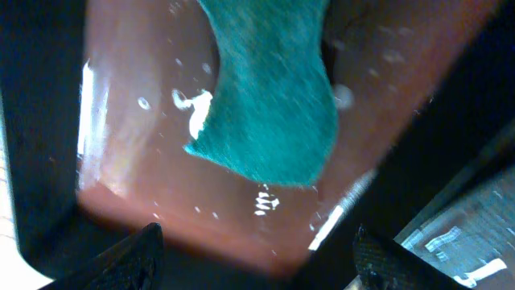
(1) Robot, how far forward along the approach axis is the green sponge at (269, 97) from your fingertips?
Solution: The green sponge at (269, 97) lies ahead of the gripper tips, along the gripper axis, by 0.035 m.
